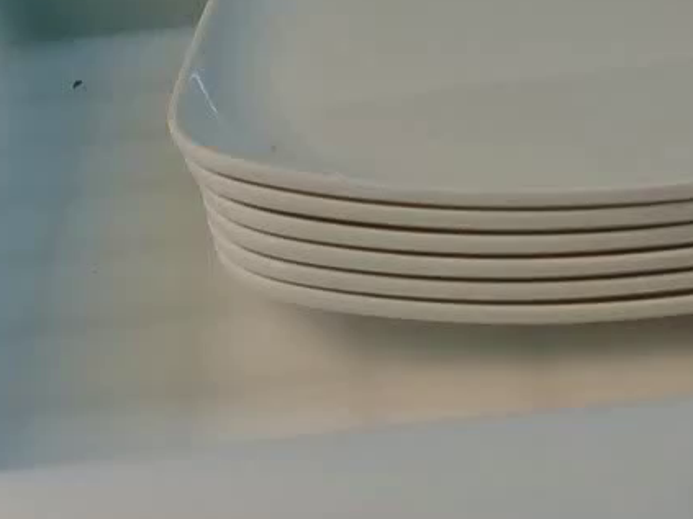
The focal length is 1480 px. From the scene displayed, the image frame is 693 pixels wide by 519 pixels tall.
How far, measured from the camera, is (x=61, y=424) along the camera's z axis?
380 millimetres

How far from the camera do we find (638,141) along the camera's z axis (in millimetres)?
384

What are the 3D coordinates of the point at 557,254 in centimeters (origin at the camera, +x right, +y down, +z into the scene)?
(5.3, -0.1, 36.6)

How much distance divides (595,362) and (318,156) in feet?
0.295

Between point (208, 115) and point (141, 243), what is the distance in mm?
78

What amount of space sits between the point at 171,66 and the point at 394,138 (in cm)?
19.9

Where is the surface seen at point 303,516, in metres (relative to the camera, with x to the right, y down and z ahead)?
(-0.004, 0.025, 0.142)

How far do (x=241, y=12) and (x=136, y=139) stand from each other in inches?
3.26

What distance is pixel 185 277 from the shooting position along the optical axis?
1.448 ft

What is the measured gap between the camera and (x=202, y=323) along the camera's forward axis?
0.417 m

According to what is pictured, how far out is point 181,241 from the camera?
459mm

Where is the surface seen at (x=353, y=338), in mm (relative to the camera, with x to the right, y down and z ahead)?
(2, 21, 400)

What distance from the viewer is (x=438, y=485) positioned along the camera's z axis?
14.3cm

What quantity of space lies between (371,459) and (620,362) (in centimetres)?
24.2

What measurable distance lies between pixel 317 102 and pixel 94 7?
22.0cm

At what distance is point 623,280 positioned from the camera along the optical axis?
366 mm

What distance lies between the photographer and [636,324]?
1.272ft

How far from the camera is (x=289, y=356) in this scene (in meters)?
0.398
